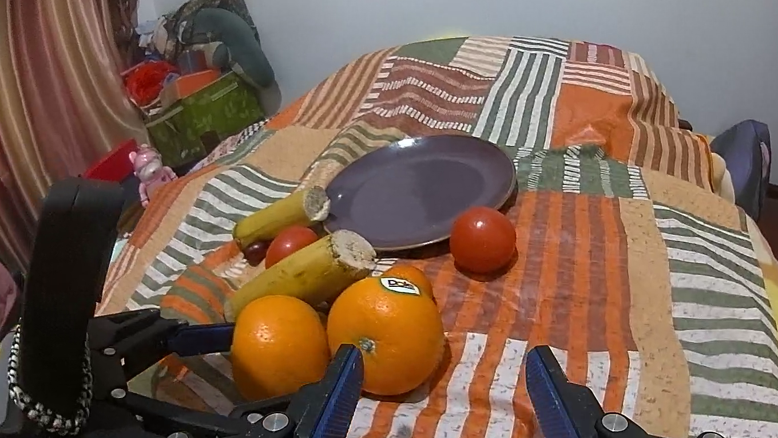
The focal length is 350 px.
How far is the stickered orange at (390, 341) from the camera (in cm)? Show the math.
Real span ≈ 6.2 cm
Edge pixels: (364, 278), (411, 390)
Apparent span = √((411 − 364)² + (390 − 278)²) = 121 px
Distance from the camera = focal length × real span / apparent span = 350 × 6.2 / 121 = 17.9 cm
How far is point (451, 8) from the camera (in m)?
1.061
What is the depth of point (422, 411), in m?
0.172
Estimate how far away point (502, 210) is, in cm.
30.2
